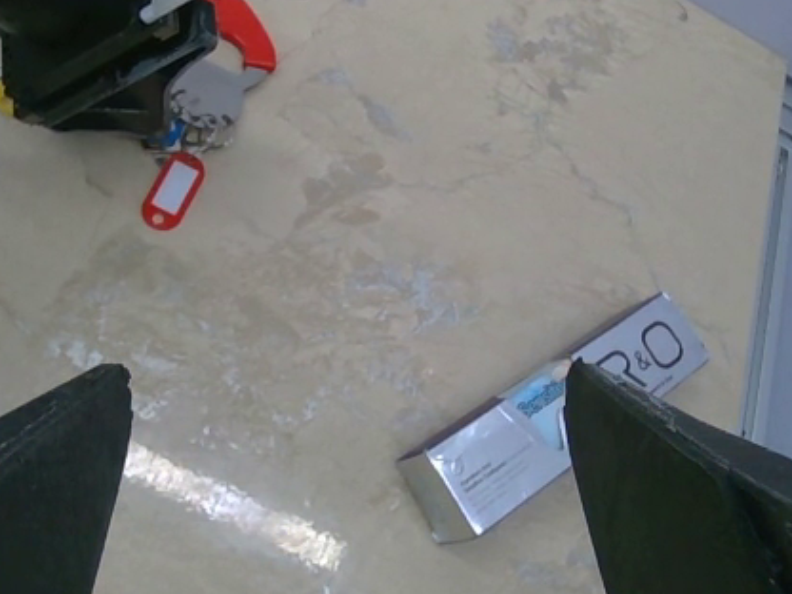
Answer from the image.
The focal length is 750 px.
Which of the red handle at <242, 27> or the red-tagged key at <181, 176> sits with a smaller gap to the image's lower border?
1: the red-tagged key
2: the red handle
1
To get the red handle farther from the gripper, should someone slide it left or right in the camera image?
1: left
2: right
1
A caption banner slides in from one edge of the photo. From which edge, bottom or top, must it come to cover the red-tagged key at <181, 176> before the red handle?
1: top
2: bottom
2
